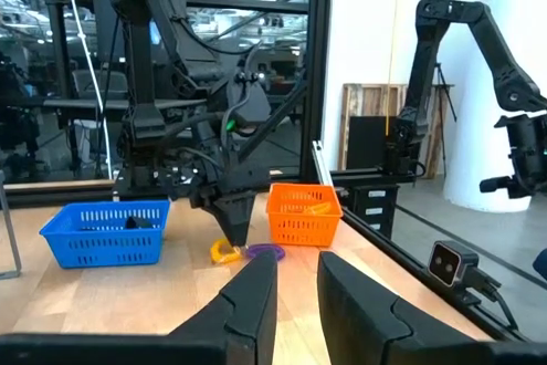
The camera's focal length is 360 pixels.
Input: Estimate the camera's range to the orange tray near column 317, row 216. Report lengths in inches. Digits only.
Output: 20.5
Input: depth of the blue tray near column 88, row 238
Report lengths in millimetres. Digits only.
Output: 446
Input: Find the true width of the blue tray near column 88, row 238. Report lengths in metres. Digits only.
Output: 0.142
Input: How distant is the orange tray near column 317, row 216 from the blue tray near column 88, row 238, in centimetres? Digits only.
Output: 30.8
